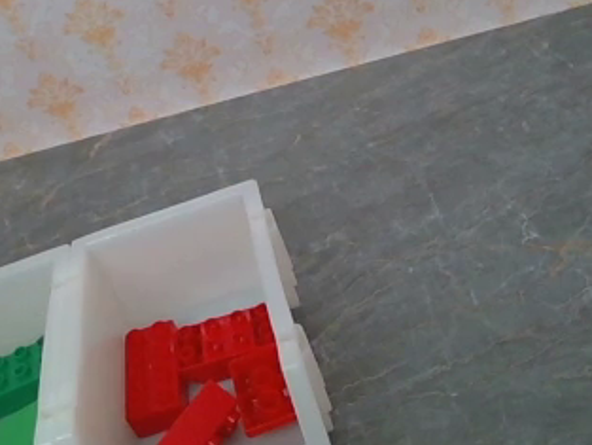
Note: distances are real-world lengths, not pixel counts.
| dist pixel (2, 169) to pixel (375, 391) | 0.462 m |
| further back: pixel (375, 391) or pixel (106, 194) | Pixel (106, 194) |
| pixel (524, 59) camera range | 0.590 m |
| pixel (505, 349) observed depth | 0.407 m |
